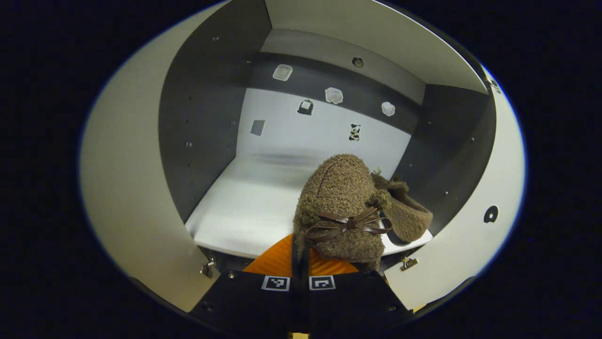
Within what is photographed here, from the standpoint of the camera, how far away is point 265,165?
36.3 centimetres

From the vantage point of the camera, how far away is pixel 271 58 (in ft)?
0.785

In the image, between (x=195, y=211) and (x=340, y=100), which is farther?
(x=340, y=100)

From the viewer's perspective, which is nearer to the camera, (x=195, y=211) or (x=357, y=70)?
(x=195, y=211)

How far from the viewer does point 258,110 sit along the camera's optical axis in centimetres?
30.8

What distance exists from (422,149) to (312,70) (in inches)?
14.58

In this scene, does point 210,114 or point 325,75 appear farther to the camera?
point 325,75

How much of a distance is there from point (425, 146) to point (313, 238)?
41.2 centimetres

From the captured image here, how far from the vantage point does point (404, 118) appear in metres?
0.334

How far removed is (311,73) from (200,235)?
0.392m

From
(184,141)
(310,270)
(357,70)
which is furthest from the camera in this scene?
(357,70)

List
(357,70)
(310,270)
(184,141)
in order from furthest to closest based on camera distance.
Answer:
(357,70), (184,141), (310,270)

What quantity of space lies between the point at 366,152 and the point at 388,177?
0.499ft

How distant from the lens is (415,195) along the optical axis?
1.053 feet

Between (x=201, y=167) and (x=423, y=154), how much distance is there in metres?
0.502

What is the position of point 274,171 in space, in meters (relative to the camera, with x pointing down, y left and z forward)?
(0.001, 0.067, 0.350)

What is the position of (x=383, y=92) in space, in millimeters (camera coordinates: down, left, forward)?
(-229, -208, 295)

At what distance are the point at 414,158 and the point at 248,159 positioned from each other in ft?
1.523

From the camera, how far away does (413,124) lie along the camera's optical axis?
34.2 centimetres

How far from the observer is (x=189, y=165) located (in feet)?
0.487

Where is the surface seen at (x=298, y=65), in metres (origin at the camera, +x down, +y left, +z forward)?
(-0.267, 0.008, 0.255)

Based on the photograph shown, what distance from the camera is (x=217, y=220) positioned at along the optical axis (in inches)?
6.82

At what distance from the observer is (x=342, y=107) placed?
1.046ft
